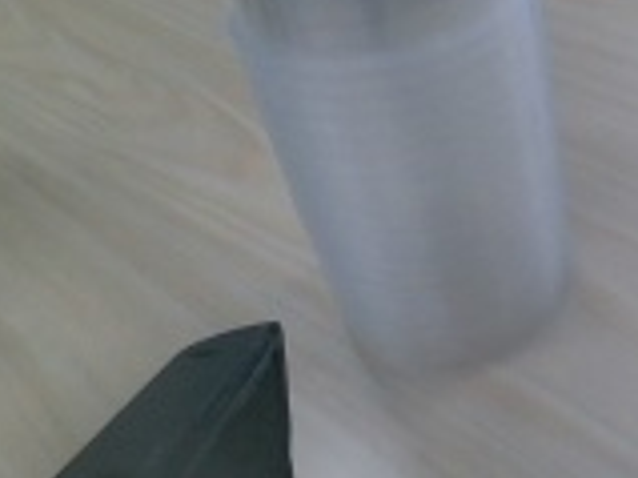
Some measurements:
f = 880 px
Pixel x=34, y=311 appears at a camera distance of 310 mm.
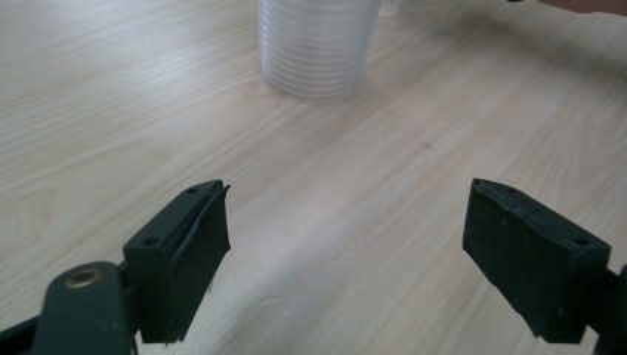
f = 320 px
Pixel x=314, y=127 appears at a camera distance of 194 mm.
